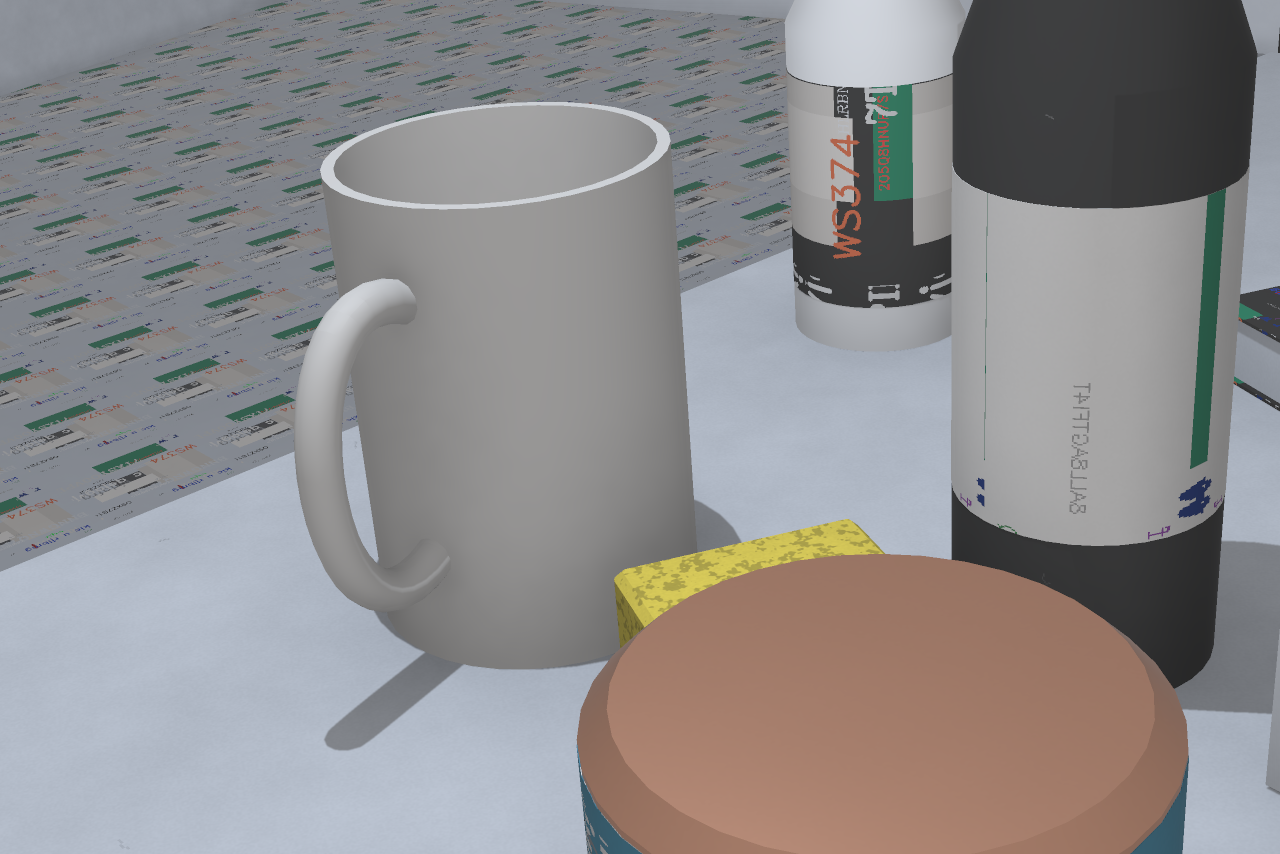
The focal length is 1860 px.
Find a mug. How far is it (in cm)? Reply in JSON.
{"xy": [501, 377], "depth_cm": 40.6}
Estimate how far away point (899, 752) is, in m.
0.215
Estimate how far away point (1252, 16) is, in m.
3.503
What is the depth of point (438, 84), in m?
3.743
